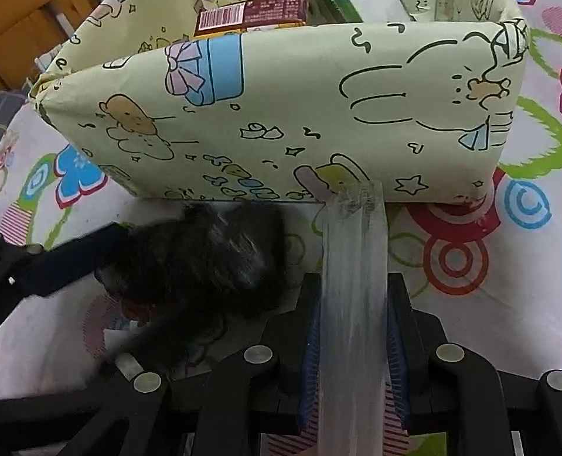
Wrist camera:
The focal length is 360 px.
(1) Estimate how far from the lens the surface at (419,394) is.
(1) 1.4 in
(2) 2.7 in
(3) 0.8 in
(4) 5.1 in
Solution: (2)
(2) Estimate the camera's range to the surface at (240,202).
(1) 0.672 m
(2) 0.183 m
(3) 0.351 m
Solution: (2)
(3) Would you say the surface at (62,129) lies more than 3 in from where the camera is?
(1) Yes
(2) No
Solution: (1)
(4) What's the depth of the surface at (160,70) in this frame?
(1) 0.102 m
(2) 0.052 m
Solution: (1)
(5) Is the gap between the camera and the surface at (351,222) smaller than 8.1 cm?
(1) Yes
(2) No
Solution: (2)
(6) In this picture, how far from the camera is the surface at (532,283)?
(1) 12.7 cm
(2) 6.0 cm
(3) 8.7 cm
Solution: (1)
